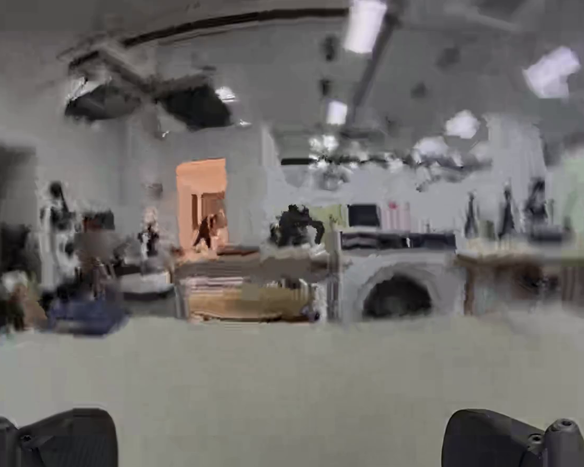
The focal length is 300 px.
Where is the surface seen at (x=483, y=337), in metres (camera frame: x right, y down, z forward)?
(0.638, 0.323, 0.820)

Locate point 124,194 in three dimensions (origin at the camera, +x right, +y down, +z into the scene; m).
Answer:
(-3.359, -0.858, 5.439)

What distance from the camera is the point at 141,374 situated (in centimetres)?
50.3

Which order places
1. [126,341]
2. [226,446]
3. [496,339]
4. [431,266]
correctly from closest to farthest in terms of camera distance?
[226,446] → [126,341] → [496,339] → [431,266]

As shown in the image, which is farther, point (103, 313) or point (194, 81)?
point (194, 81)

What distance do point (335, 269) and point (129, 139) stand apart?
583.6 centimetres

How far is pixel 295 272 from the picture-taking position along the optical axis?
143.8cm

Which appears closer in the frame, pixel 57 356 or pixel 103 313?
pixel 57 356

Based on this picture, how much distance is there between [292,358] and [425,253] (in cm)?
91.6

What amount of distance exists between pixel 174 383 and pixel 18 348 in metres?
0.430

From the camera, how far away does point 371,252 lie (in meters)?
1.307

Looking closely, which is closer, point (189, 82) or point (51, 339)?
point (51, 339)

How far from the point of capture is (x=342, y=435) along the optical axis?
37.8 cm

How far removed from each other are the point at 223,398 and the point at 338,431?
209mm

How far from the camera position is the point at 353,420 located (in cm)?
42.1

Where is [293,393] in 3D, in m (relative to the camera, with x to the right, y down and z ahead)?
(0.005, 0.299, 0.505)

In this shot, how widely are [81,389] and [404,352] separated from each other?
29.99 inches

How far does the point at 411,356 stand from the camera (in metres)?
0.697

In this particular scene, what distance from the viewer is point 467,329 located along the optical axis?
91.3 centimetres

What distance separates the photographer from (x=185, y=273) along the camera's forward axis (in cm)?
146.4

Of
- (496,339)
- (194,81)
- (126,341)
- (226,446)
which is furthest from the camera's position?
(194,81)

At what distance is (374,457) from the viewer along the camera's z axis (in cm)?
32.6

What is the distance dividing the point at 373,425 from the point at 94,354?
61.1 centimetres
